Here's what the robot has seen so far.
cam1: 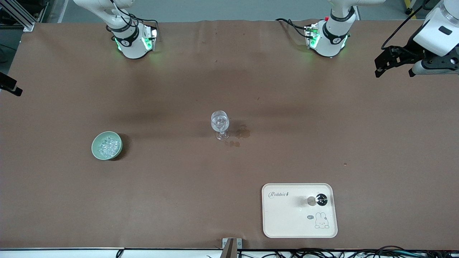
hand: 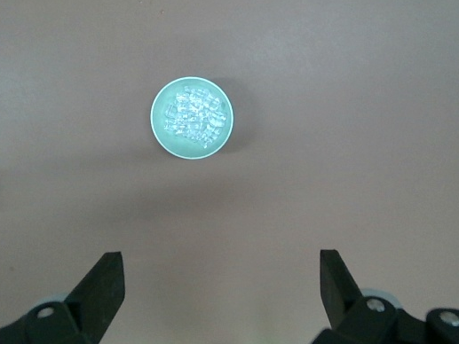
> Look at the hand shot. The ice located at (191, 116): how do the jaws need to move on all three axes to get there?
7.5 centimeters to the left, 3.8 centimeters up and 42.8 centimeters forward
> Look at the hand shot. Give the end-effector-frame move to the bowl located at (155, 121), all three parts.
13.3 centimeters to the left, 3.1 centimeters up and 41.7 centimeters forward
